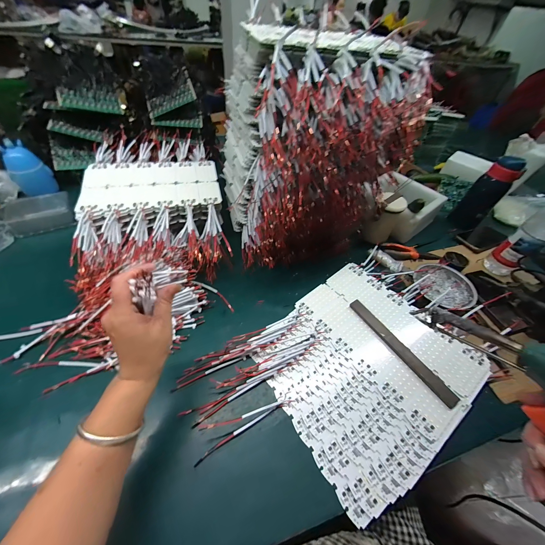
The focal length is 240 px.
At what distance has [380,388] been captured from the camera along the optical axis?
1.287 ft

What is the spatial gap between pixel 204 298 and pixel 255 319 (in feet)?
0.373

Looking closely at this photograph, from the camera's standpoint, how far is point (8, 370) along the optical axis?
0.400 metres

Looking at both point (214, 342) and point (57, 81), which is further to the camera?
point (57, 81)

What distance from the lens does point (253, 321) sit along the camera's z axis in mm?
499

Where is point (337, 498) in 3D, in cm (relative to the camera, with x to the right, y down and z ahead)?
(8.9, 30.6, 32.5)

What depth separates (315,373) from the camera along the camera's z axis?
0.422m

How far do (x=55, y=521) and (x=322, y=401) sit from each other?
330mm

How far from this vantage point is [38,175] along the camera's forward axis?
0.649m

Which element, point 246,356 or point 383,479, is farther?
point 246,356

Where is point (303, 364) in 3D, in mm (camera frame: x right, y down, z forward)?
(57, 166, 432)

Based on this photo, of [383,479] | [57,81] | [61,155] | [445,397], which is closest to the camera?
[383,479]

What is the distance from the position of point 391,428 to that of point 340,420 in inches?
2.92

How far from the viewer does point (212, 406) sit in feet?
1.266

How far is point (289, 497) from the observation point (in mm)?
330

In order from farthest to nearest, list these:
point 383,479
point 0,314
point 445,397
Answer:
point 0,314
point 445,397
point 383,479

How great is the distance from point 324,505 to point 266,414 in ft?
0.434

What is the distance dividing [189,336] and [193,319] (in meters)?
0.035

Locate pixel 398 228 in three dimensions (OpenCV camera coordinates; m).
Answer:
(0.347, -0.121, 0.658)

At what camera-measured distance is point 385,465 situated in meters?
0.339

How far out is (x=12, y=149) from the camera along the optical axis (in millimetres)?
602

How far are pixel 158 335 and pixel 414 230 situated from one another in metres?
0.692

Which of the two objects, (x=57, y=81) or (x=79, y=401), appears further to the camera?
(x=57, y=81)
